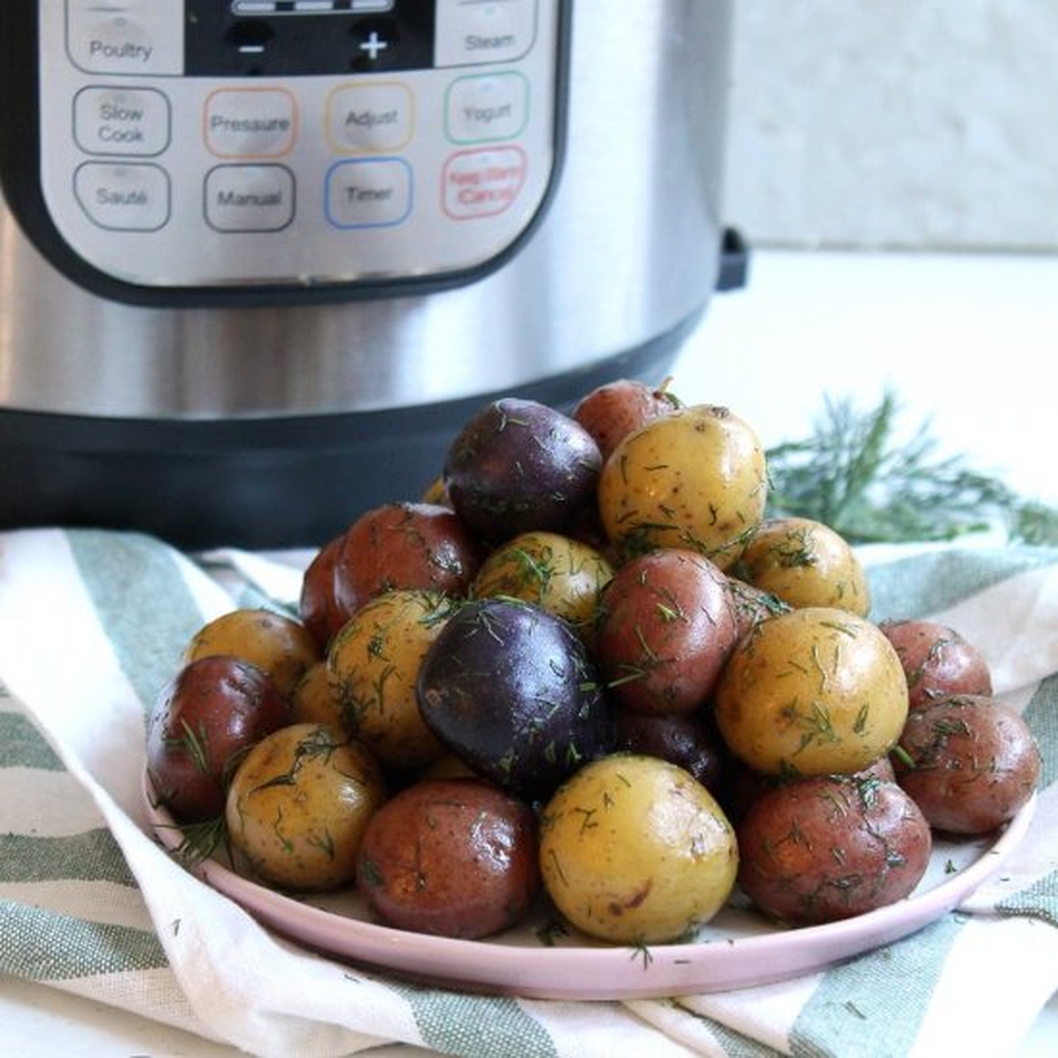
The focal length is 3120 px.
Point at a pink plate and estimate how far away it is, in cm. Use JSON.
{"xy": [591, 962], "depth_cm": 57.7}
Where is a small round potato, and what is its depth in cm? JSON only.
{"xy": [635, 851], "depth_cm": 57.6}
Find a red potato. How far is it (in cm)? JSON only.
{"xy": [831, 849], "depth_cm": 58.9}
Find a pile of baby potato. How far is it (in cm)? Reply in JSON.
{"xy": [587, 695], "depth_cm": 59.9}
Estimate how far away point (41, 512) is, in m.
0.811
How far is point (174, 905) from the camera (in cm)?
59.6
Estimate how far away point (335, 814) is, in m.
0.600
